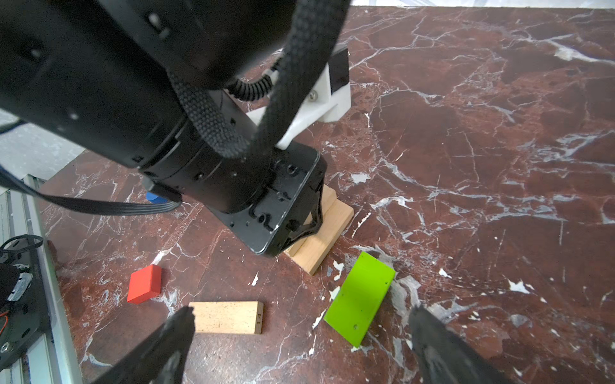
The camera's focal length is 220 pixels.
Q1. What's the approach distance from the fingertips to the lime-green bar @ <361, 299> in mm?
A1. 52 millimeters from the fingertips.

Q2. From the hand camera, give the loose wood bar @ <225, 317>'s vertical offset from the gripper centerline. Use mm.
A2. I'd say 100 millimeters down.

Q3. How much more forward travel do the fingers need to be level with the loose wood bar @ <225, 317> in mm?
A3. 71 millimeters forward.

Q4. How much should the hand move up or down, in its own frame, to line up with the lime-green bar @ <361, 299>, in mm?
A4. Move the gripper 55 millimeters down.

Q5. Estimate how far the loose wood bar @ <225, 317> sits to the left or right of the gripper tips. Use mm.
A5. Close to 66 millimeters to the left.

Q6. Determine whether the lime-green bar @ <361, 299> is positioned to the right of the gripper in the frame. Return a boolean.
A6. true

